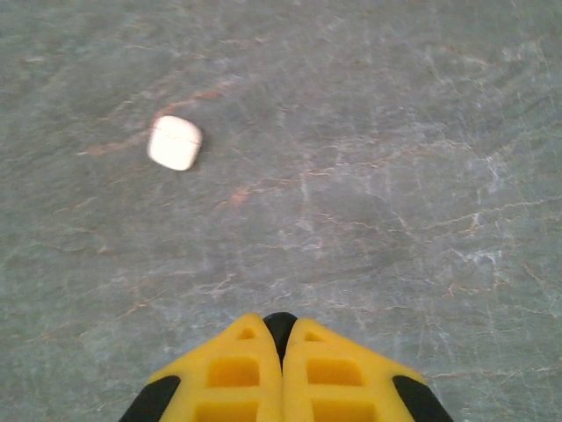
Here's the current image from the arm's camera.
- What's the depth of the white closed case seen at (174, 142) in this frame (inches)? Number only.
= 12.0
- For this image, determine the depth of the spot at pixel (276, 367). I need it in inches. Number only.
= 2.6
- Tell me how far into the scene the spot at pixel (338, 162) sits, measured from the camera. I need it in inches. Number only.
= 11.4
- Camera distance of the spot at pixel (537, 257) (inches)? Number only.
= 9.9
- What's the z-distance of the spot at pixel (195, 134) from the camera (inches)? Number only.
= 12.0
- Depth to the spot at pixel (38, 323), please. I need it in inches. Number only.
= 14.7
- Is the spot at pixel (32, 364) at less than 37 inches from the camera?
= Yes
